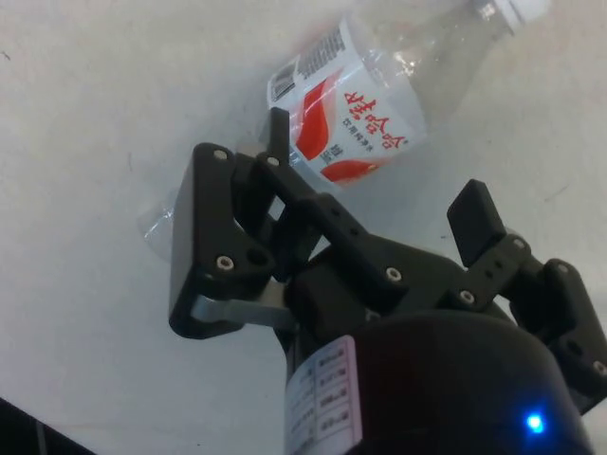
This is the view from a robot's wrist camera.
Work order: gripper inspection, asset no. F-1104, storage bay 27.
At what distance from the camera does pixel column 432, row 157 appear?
34.3 cm
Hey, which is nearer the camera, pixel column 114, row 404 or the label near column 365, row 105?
The label near column 365, row 105
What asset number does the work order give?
The asset number is F-1104.
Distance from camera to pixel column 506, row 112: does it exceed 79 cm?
No
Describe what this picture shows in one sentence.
A black robotic gripper reaches over a clear plastic bottle with a red and white label, lying on its side on a pale surface.
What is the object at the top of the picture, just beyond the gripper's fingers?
It is a clear plastic bottle lying on its side.
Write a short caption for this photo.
A black robot gripper hovers over a plastic bottle on a light surface.
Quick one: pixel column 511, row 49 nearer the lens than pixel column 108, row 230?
Yes
